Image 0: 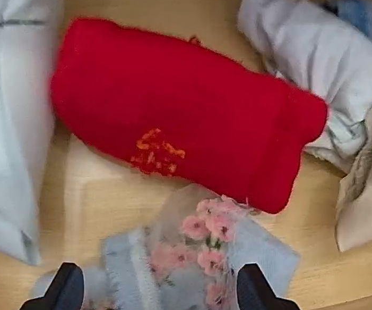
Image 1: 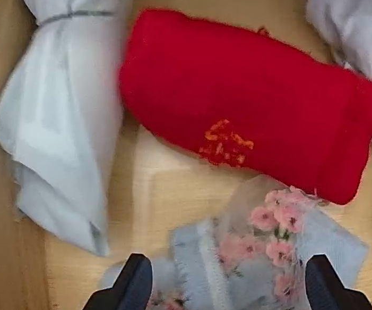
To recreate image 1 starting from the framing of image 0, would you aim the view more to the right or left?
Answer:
left
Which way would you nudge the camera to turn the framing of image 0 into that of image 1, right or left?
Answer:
left
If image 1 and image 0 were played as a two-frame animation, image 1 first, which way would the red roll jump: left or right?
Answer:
left
